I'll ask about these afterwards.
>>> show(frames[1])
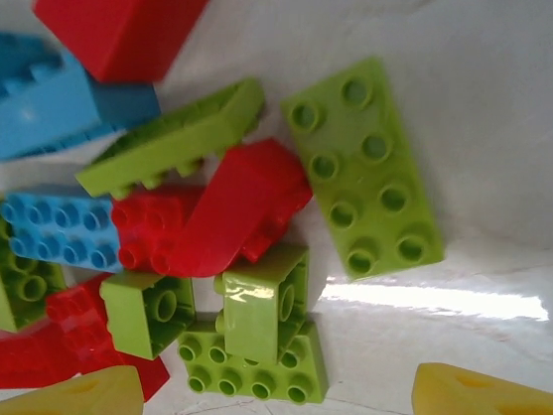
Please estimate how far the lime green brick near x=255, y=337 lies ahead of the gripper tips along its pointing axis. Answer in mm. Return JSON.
{"estimate_mm": 32}
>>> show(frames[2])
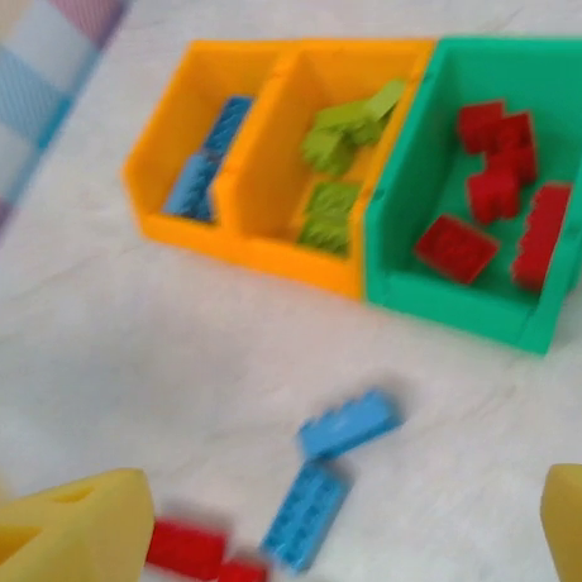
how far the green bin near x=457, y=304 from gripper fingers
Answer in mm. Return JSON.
{"estimate_mm": 223}
